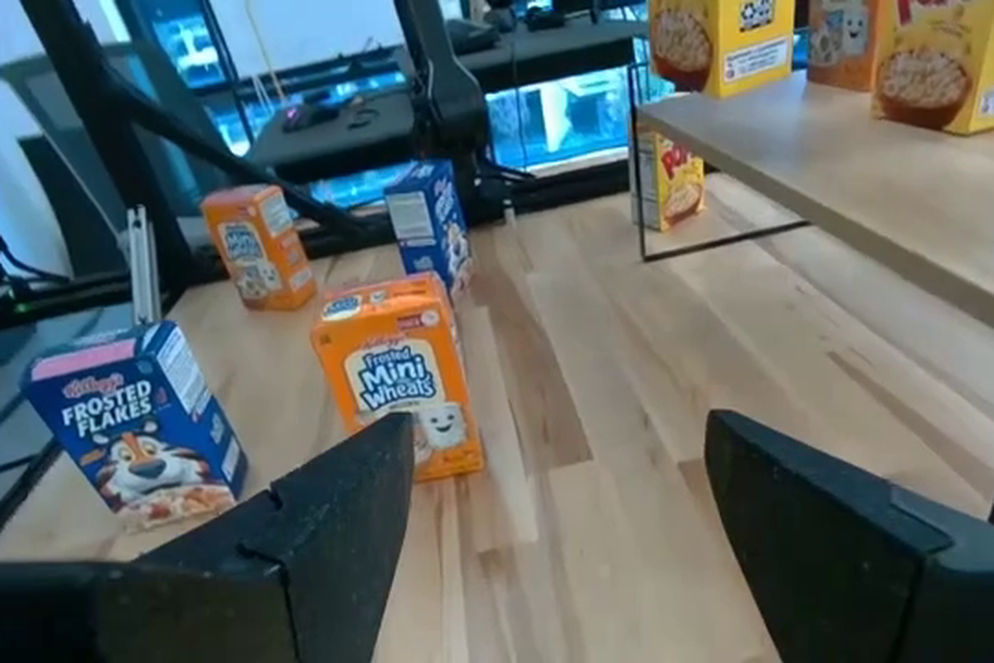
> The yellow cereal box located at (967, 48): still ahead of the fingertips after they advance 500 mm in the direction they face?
No.
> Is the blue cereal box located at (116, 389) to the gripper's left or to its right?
Left.
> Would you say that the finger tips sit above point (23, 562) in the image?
Yes.
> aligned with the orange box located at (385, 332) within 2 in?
No.
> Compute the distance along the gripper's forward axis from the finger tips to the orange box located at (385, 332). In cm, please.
20.7 cm.
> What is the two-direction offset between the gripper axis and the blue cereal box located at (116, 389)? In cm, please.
Left: 23.3 cm; down: 9.2 cm.
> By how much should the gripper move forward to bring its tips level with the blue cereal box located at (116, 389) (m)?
0.204 m.
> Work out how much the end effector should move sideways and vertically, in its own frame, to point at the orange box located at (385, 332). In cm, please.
Left: 7.9 cm; down: 5.8 cm.
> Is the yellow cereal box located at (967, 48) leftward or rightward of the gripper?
Right.
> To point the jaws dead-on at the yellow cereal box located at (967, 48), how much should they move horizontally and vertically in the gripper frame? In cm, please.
Right: 22.0 cm; up: 8.5 cm.
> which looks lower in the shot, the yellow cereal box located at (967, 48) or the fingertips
The fingertips.
